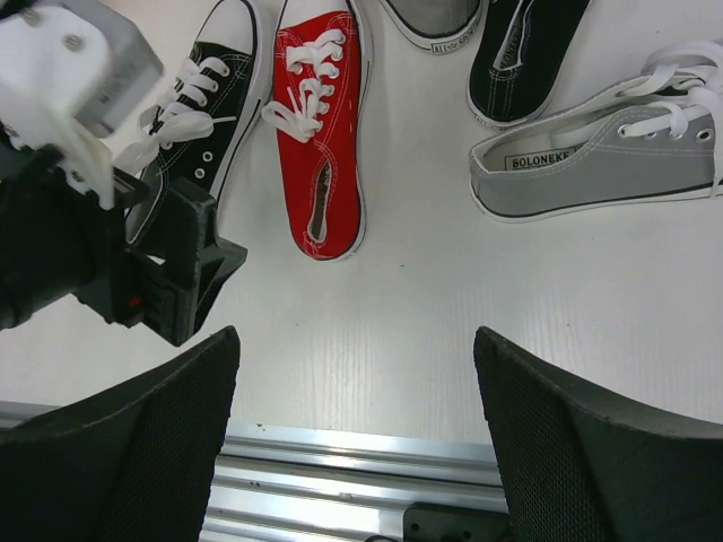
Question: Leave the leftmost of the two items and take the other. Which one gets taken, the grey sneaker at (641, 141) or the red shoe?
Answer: the grey sneaker

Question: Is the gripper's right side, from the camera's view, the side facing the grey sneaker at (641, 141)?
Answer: yes

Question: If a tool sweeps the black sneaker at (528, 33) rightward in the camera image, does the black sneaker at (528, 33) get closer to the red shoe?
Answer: no

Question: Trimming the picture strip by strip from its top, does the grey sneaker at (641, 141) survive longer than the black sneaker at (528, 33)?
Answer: yes

